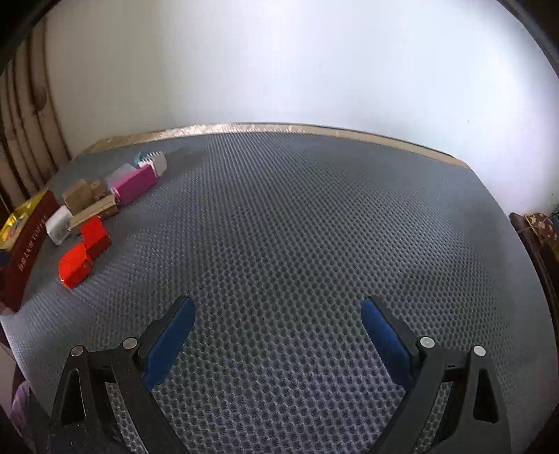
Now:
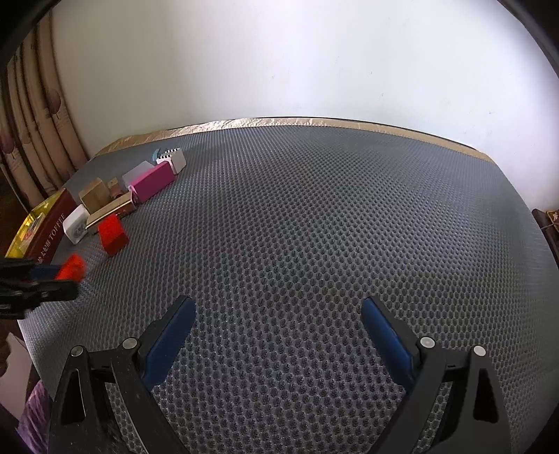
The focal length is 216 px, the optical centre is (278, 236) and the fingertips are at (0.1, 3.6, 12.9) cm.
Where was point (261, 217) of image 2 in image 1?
[248, 221]
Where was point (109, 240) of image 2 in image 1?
[92, 242]
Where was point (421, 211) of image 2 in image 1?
[405, 214]
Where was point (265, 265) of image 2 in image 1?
[259, 268]
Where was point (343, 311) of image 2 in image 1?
[337, 310]
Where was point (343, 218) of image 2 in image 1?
[331, 222]
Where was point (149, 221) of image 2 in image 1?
[133, 224]
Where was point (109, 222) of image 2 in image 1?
[92, 224]
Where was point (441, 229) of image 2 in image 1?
[424, 231]
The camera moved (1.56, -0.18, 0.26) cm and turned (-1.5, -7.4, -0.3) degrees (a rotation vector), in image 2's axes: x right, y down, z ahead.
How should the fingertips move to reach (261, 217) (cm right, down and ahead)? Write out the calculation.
Same point in image 1: (248, 221)
Lens distortion: small
Corrected for the turn = (248, 221) rotated by (1.5, 7.4, 0.3) degrees = (276, 215)
Shift in x = 276 − 261 = 15 px
Pixels from centre = 276 − 278 = -2 px
Depth = (focal length × move right − pixels from centre × move ahead) / shift = (216 × 1.56 − (-2) × 0.26) / 15 = (336.96 − (-0.52)) / 15 = 337.48 / 15 = 22.5 cm
Right of the camera = (x − centre x) × depth / focal length = (261 − 278) × 22.5 / 216 = -1.8 cm
Down from the camera = (y − centre y) × depth / focal length = (217 − 236) × 22.5 / 216 = -2.0 cm
Offset = (right, down, depth) − fingertips = (-1.8, -2.0, 22.5) − (0.1, 3.6, 12.9) = (-1.9, -5.6, 9.6) cm
Between the fingers? no
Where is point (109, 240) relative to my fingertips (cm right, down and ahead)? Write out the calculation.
Same point in image 1: (92, 242)
Lens distortion: too large to triangulate
Depth by eye ≈ 18.5 cm
Right of the camera ≈ -18.8 cm
Down from the camera ≈ 0.4 cm
Offset = (right, down, depth) − fingertips = (-18.8, 0.4, 18.5) − (0.1, 3.6, 12.9) = (-18.9, -3.2, 5.6) cm
Between the fingers? no
